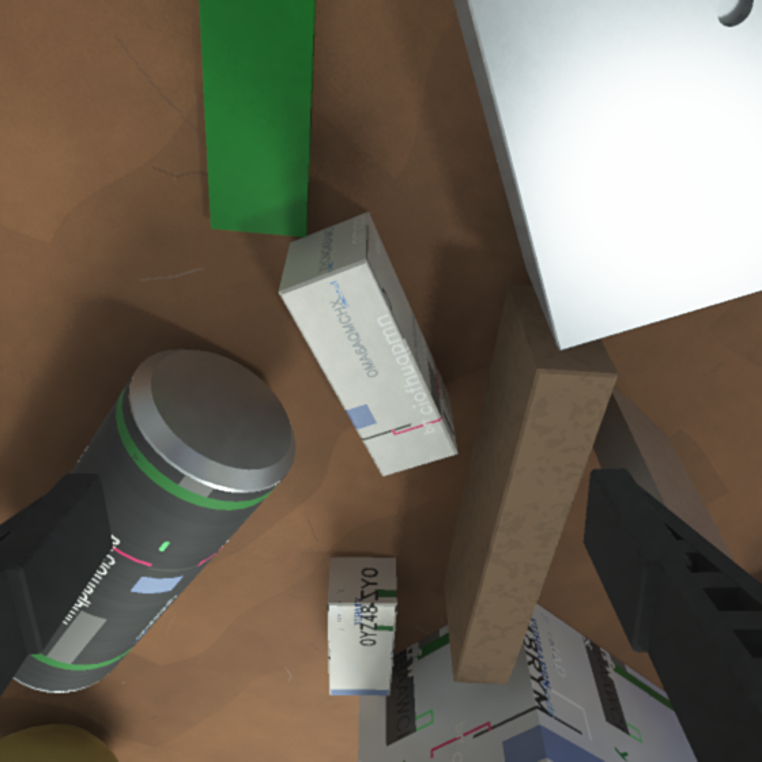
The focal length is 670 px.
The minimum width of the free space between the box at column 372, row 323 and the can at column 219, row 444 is 2 cm.
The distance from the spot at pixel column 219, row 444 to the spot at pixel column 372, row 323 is 5 cm.
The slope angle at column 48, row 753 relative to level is 74 deg.
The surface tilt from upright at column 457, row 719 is 0 deg.
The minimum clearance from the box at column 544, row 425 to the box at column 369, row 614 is 2 cm.
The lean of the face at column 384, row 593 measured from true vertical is 0 deg.
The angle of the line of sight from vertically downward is 36 deg.
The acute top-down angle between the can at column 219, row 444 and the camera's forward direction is 37 deg.
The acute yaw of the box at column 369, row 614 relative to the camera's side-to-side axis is 88 deg.
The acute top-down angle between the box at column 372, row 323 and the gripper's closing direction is 69 deg.
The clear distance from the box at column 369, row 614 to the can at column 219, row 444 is 5 cm.
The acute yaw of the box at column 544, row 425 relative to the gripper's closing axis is 84 deg.
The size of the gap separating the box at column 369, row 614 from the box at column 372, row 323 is 7 cm.
